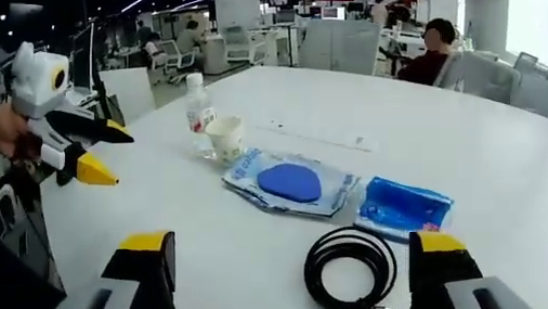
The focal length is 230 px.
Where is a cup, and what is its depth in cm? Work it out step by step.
Position in the image: (225, 130)
Endpoints: (224, 117), (224, 163)
Size in the image = 163 − 117 = 46 px
Actual size ≈ 9.1 cm
Distance = focal length × actual size ÷ size in the image = 230 × 9.1 ÷ 46 = 45.5 cm
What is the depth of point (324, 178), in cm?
39.5
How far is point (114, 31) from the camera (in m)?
4.101
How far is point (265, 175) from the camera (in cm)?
40.2
